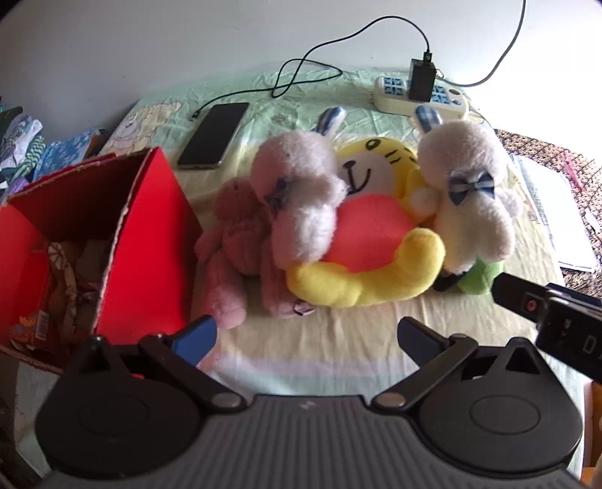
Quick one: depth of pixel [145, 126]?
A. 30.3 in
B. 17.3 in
B.
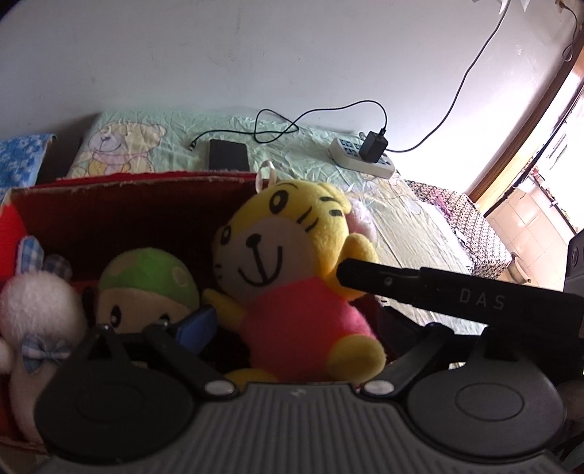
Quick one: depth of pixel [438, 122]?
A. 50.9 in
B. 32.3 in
B.
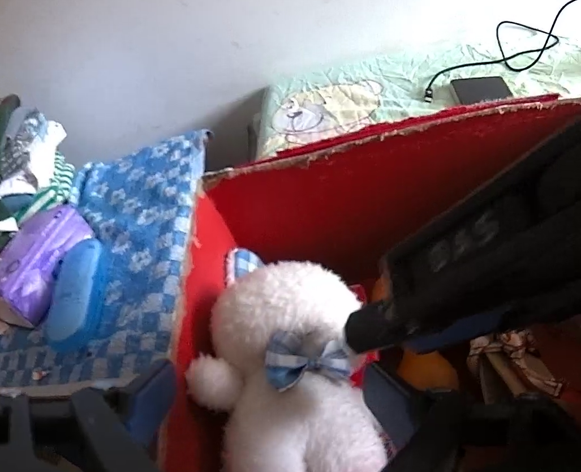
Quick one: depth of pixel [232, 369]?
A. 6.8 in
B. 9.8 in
A.
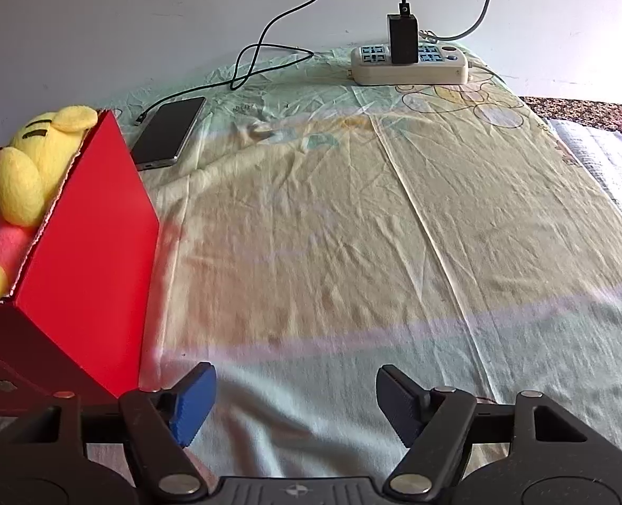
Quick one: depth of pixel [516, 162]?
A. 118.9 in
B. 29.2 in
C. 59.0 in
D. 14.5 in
D.
